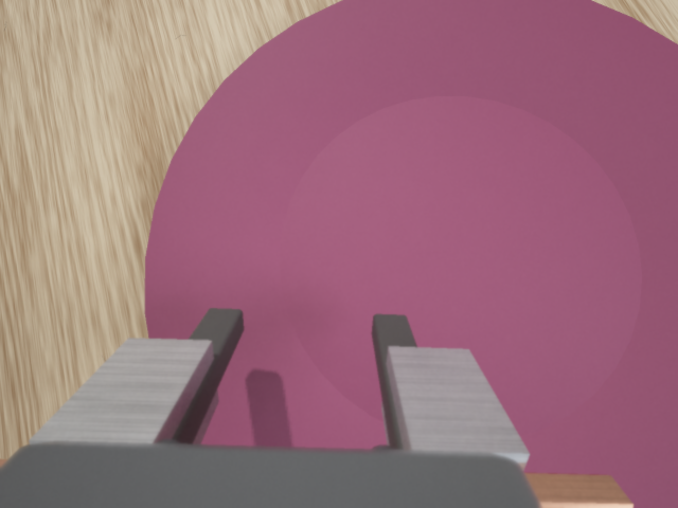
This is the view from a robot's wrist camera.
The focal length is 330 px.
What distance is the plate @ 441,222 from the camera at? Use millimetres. 146 millimetres
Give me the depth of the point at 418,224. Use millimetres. 147 millimetres
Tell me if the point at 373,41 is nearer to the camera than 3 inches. no
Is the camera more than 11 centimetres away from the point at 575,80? yes
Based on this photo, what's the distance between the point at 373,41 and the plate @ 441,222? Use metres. 0.094 metres
